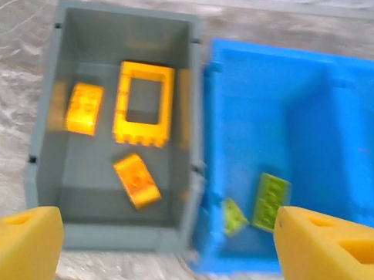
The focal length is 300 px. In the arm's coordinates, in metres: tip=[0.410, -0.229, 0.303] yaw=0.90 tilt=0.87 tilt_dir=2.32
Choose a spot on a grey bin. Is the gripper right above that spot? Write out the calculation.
Grey bin: pixel (45, 148)
Where the gripper would land: (129, 235)
Gap right in the image ≈ -0.082 m
Gap up in the image ≈ 0.071 m
Image right, in the arm's axes = (cos(yaw), sin(yaw)) = (cos(0.90), sin(0.90)) = (0.622, 0.783)
Image up, in the arm's axes = (-sin(yaw), cos(yaw)) = (-0.783, 0.622)
Move = gap right · image right + gap up · image up = -0.082 · (0.622, 0.783) + 0.071 · (-0.783, 0.622) = (-0.107, -0.020) m
New position = tip + move = (0.410, -0.229) + (-0.107, -0.020) = (0.303, -0.249) m
Length of the move = √((-0.107)² + (-0.020)²) = 0.109 m
Lined up (within 0.02 m)? 0.109 ≥ 0.02, so no
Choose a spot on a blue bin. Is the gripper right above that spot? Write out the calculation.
Blue bin: pixel (276, 125)
Where the gripper would land: (129, 235)
Gap right in the image ≈ 0.201 m
Gap up in the image ≈ 0.146 m
Image right, in the arm's axes = (cos(yaw), sin(yaw)) = (cos(0.90), sin(0.90)) = (0.622, 0.783)
Image up, in the arm's axes = (-sin(yaw), cos(yaw)) = (-0.783, 0.622)
Move = gap right · image right + gap up · image up = 0.201 · (0.622, 0.783) + 0.146 · (-0.783, 0.622) = (0.011, 0.248) m
New position = tip + move = (0.410, -0.229) + (0.011, 0.248) = (0.421, 0.019) m
Length of the move = √(0.011² + 0.248²) = 0.248 m
Lined up (within 0.02 m)? 0.248 ≥ 0.02, so no
